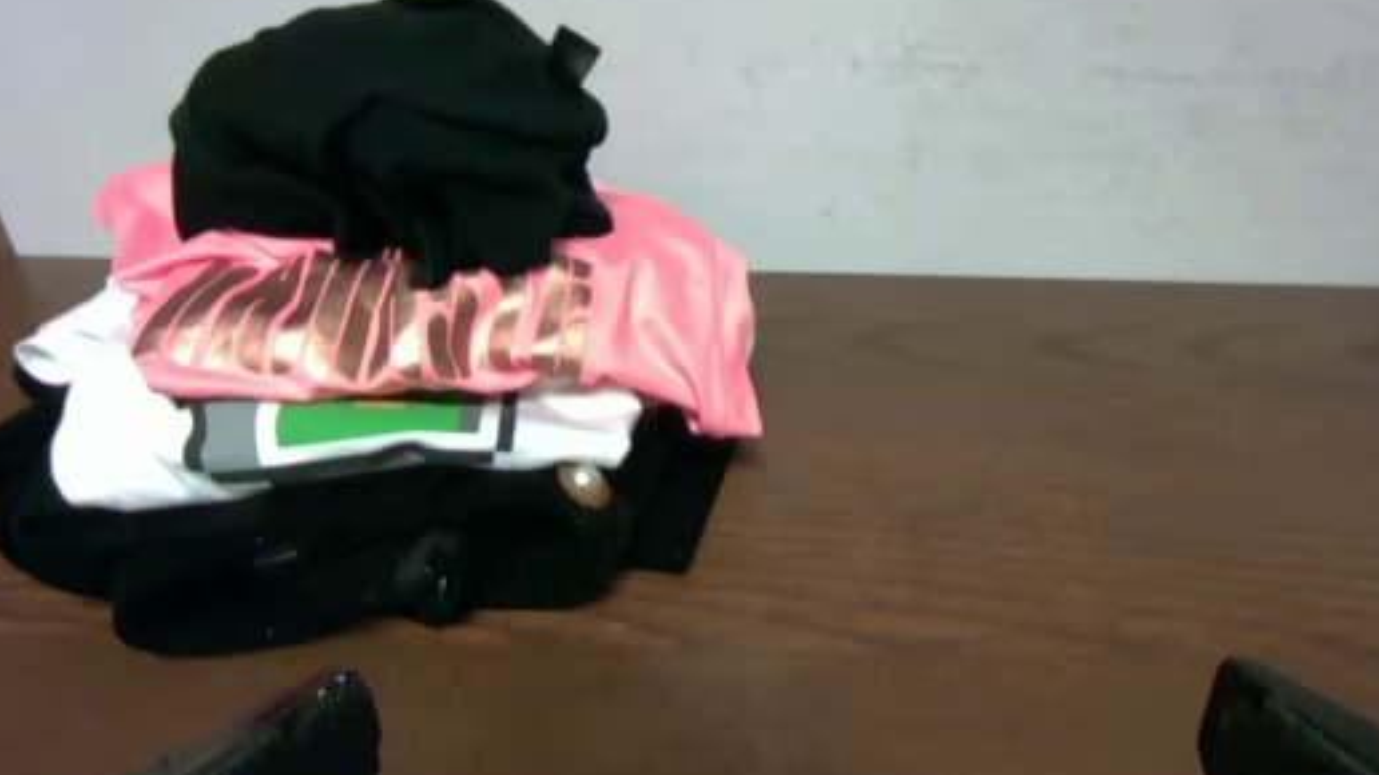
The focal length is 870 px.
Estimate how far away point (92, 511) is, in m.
0.30
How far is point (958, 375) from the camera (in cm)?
50.0
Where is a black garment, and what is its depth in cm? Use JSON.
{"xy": [396, 126], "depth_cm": 29.5}
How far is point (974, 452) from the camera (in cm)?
43.4
